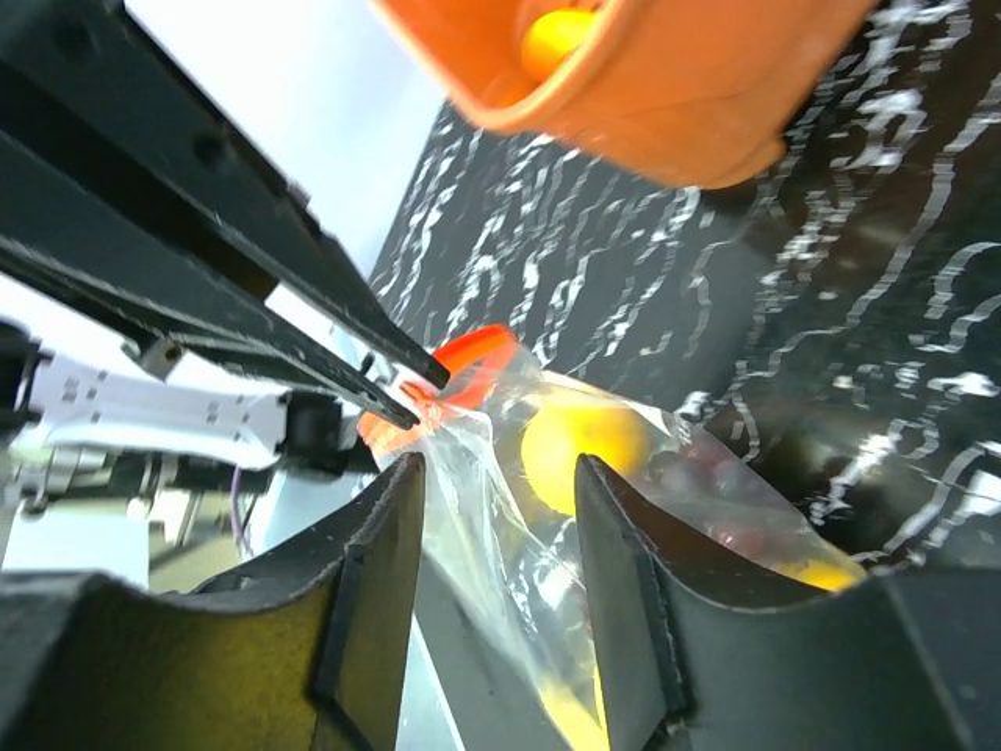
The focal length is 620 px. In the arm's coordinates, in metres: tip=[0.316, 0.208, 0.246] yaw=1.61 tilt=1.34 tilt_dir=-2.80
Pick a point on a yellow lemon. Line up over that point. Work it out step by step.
Yellow lemon: at (557, 32)
Going straight down, the gripper lands at: (888, 518)
Error right in the picture: about -0.115 m
Error up in the picture: about 0.338 m
Picture right, in the arm's axes = (cos(yaw), sin(yaw)) = (cos(1.61), sin(1.61)) = (-0.039, 0.999)
Picture up, in the arm's axes = (-sin(yaw), cos(yaw)) = (-0.999, -0.039)
Move = error right * picture right + error up * picture up = -0.115 * (-0.039, 0.999) + 0.338 * (-0.999, -0.039) = (-0.333, -0.128) m
New position = tip + move = (0.316, 0.208) + (-0.333, -0.128) = (-0.017, 0.080) m
Distance to move = sqrt((-0.333)^2 + (-0.128)^2) = 0.357 m
Already lined up (within 0.02 m)? 0.357 >= 0.02, so no
